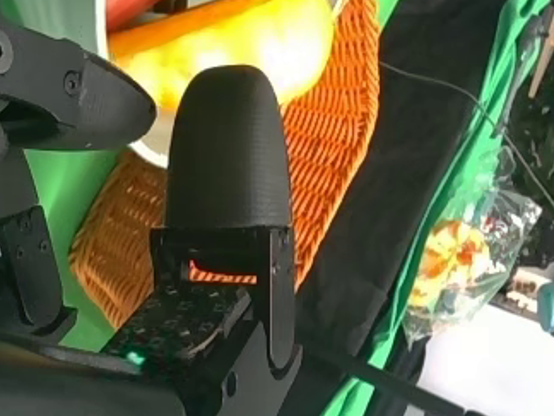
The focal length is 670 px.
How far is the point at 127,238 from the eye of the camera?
14.32 inches

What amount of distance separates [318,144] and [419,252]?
1.702 ft

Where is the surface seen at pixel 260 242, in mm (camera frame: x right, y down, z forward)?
(-4, 8, 157)

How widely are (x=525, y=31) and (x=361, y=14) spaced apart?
0.847 meters

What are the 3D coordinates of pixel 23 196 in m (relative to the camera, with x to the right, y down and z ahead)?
(-0.060, -0.003, 0.152)

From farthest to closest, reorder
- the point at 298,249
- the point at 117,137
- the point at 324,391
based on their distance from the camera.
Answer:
the point at 324,391
the point at 298,249
the point at 117,137

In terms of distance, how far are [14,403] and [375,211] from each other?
3.171ft

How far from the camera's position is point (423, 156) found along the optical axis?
106.4 cm

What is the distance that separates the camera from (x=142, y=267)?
34.7 centimetres

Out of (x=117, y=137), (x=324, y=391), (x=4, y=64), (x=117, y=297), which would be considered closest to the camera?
(x=4, y=64)

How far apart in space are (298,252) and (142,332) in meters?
0.377

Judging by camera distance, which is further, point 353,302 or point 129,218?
point 353,302

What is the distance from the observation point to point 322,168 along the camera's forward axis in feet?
1.795

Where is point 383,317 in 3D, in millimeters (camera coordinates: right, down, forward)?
(154, 161, 989)

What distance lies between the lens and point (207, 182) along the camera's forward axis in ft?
0.540

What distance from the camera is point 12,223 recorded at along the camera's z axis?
148mm

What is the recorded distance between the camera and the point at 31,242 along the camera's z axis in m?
0.154

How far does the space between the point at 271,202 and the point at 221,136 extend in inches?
0.85

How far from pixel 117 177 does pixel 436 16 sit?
93.6 cm

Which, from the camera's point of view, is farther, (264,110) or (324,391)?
(324,391)

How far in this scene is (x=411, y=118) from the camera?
1096 mm

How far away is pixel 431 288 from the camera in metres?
1.066

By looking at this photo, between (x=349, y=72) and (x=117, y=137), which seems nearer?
(x=117, y=137)
